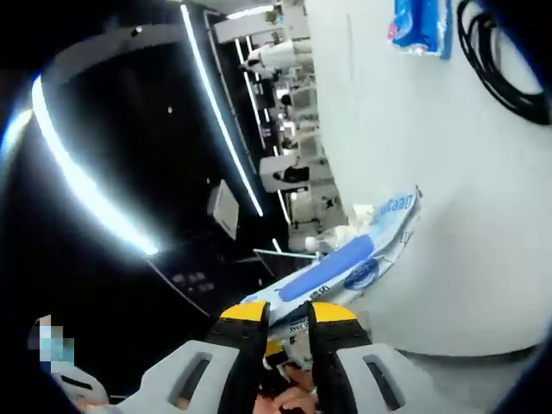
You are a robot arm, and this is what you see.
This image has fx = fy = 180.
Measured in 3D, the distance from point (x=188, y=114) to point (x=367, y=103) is 331.7 cm.
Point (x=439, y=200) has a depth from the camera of 16.7 cm.
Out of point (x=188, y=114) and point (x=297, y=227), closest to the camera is point (x=188, y=114).
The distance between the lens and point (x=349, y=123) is 48.0 cm.
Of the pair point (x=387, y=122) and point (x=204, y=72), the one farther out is point (x=204, y=72).
